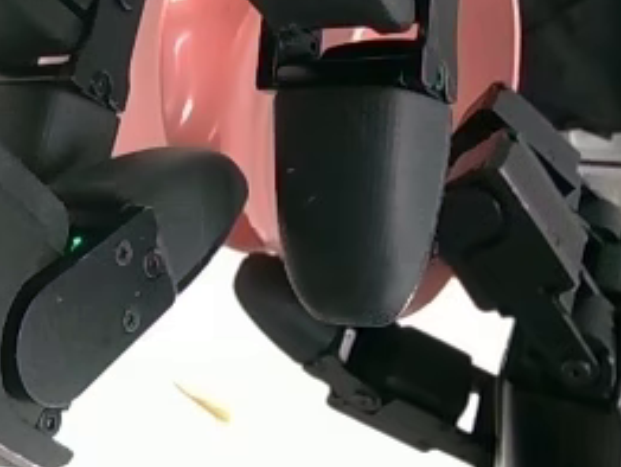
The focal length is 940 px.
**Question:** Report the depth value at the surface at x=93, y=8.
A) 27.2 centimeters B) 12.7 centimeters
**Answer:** B

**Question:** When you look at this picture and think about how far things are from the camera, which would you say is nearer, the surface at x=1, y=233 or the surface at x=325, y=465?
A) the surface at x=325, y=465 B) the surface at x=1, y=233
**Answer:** B

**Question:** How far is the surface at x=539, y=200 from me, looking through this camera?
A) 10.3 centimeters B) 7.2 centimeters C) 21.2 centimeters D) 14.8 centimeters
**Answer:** C

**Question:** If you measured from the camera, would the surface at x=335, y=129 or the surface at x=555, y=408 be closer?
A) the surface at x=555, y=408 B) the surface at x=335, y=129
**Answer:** B

